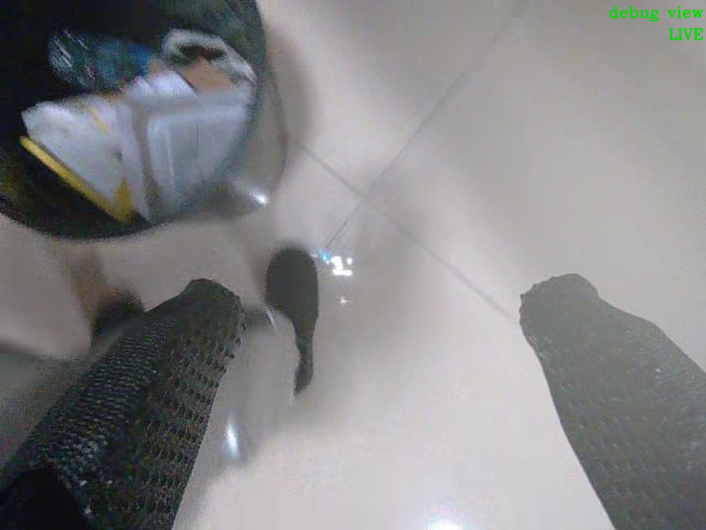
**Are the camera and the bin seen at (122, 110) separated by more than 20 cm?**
Yes.

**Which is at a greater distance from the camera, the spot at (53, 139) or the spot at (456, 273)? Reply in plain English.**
The more distant is the spot at (456, 273).

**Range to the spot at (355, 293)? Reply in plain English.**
Approximately 57.3 cm.

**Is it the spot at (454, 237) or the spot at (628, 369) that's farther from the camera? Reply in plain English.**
That's the spot at (454, 237).

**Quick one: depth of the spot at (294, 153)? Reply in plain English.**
Somewhere near 56.2 cm.

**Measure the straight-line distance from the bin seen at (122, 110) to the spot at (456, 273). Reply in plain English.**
approx 40.6 cm

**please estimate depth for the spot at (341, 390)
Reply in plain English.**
Estimated at 57.9 cm.

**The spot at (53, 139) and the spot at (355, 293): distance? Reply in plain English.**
It comes to 36.1 cm.

